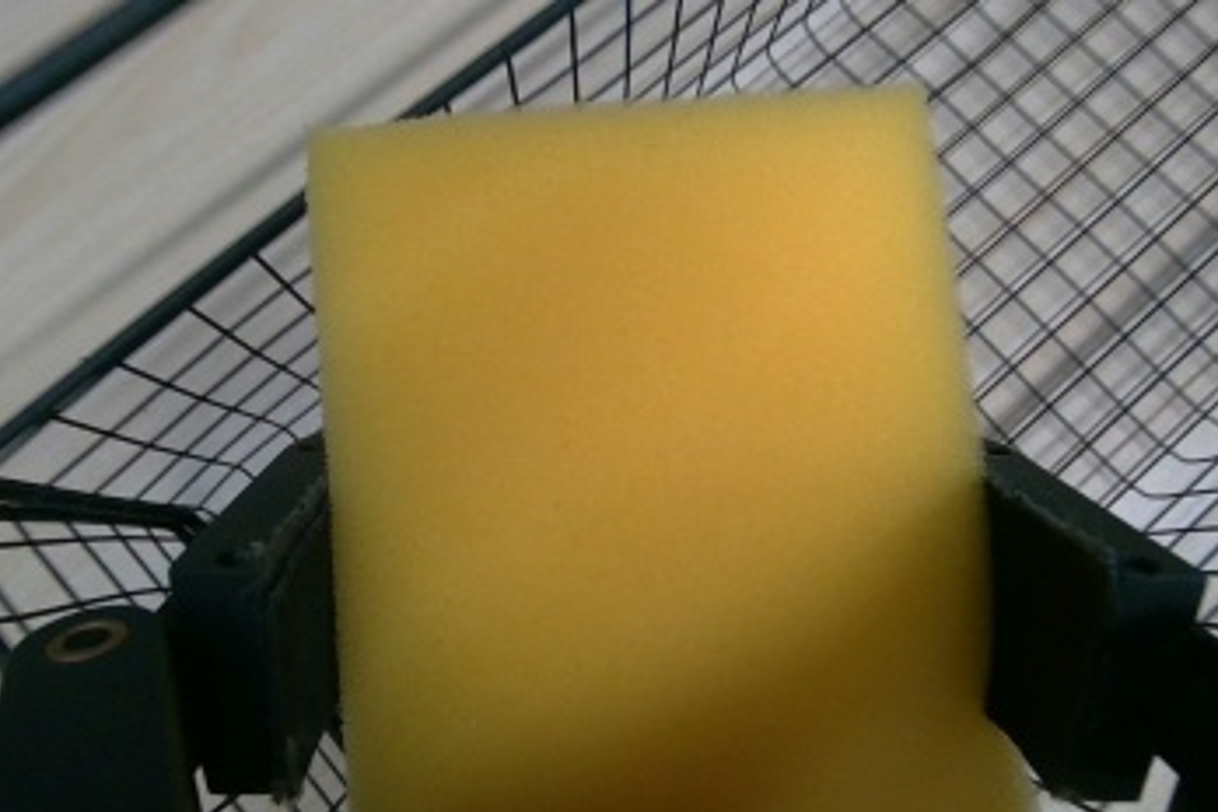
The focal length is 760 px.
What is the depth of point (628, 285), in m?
0.08
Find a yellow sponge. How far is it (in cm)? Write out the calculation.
Position in the image: (652, 474)
Endpoints: (333, 505), (976, 460)
Size in the image = √((976 - 333)² + (505 - 460)²) = 645 px
Physical size ≈ 6.9 cm
Depth = focal length × physical size / size in the image = 760 × 6.9 / 645 = 8.1 cm
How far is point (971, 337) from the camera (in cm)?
18.8
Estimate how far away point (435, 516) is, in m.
0.08
